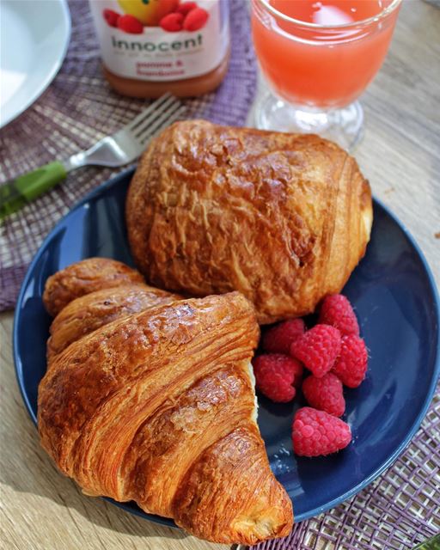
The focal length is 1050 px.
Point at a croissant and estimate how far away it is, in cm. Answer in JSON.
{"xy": [161, 406], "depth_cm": 42.5}
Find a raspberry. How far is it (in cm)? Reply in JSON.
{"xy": [318, 433], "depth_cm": 44.8}
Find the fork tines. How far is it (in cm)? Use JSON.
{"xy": [155, 117], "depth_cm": 59.7}
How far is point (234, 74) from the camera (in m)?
0.627
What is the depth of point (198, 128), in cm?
50.6
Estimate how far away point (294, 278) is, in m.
0.476
